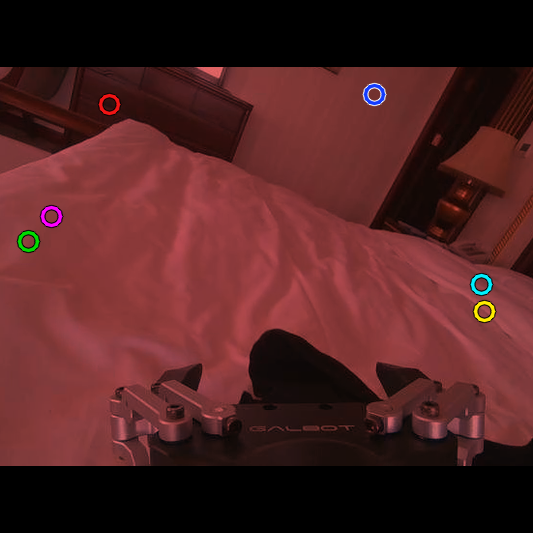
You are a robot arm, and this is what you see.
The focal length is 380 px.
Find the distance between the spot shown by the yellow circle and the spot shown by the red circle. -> Roughly 2580 millimetres.
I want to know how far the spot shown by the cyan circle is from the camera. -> 1108 millimetres or so.
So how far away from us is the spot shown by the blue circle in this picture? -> I'd say 3296 millimetres.
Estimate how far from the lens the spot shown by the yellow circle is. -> I'd say 979 millimetres.
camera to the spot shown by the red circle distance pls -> Maybe 2593 millimetres.
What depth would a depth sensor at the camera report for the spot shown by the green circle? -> It's roughly 372 millimetres from the lens.
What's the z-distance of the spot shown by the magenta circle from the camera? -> The depth is 440 millimetres.
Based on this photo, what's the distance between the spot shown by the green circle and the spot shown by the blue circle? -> Looks like 3460 millimetres.
